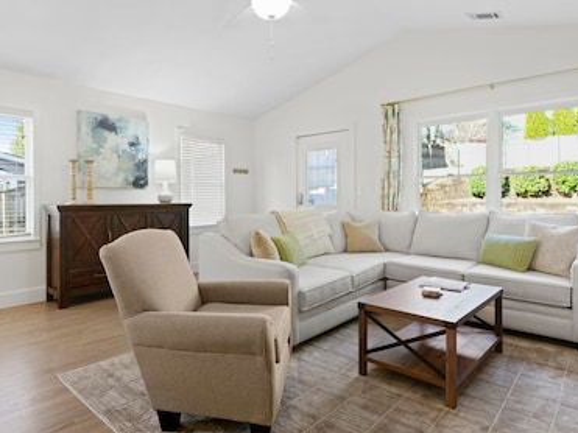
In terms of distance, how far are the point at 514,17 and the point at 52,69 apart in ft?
15.0

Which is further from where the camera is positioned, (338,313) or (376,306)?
(338,313)

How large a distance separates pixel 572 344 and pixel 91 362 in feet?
11.3

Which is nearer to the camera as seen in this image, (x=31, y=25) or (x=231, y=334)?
(x=231, y=334)

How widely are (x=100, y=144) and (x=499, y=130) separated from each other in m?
4.44

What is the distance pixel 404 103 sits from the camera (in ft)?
16.0

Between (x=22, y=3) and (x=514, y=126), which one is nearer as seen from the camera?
(x=22, y=3)

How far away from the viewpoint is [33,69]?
3.78 m

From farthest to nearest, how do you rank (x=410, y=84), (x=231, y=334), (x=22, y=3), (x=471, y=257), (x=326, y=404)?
(x=410, y=84) → (x=471, y=257) → (x=22, y=3) → (x=326, y=404) → (x=231, y=334)

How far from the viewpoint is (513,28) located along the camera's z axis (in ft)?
13.4

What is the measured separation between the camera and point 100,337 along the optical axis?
313cm

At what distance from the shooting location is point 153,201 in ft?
16.5

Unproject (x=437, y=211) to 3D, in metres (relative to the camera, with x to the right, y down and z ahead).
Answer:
(1.74, -0.08, 4.83)

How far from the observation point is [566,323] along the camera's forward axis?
3042mm

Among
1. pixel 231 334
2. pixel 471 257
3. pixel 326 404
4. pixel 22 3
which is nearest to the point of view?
pixel 231 334

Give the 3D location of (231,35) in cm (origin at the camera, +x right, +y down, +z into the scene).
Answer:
(-61, -189, 396)

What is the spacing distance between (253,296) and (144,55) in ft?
9.77

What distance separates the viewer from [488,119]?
14.4 feet

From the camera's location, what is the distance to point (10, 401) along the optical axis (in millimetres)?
2142

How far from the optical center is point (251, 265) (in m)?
3.02

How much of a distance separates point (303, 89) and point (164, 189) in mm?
2486

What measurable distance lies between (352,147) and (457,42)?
5.52 ft

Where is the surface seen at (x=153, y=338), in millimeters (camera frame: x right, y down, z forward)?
(-627, 555, 1794)
